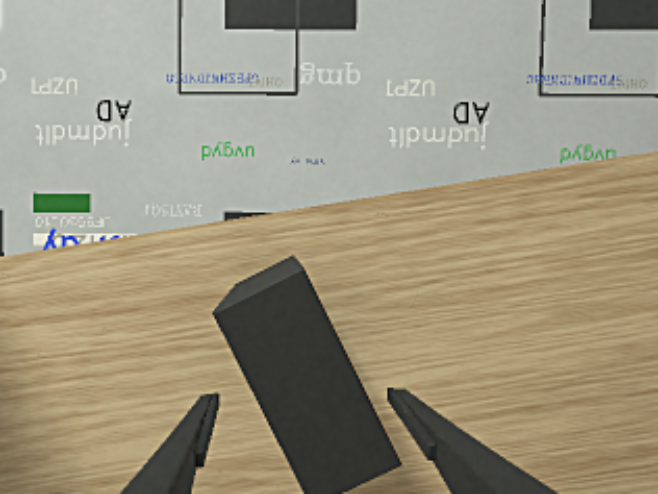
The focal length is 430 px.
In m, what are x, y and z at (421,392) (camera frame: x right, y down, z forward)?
(0.047, 0.077, 0.236)

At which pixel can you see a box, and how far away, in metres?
(305, 382), 0.143 metres

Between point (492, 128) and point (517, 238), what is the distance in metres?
0.058

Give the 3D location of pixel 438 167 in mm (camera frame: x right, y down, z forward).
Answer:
(54, -41, 235)

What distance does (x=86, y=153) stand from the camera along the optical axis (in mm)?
211

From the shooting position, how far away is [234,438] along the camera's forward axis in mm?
224

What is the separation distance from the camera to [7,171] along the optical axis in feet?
0.675

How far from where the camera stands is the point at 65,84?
209mm

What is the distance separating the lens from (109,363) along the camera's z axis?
21.5 cm

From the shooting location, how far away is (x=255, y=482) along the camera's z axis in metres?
0.226

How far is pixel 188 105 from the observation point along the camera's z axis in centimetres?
21.7

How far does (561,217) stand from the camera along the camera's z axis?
0.243m
